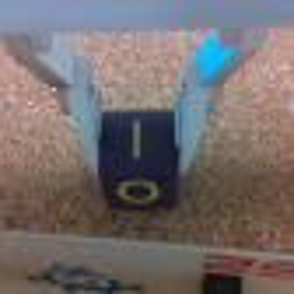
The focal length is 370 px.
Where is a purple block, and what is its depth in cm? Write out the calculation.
Pixel: (138, 162)
Endpoints: (138, 113), (138, 204)
Span in pixels = 204 - 113 = 91 px
Real span ~ 4.7 cm
Distance from the camera = focal length * real span / span in pixels = 370 * 4.7 / 91 = 19.1 cm
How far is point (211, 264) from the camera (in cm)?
19.6
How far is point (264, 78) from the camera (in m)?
0.231
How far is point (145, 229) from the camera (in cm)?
18.3
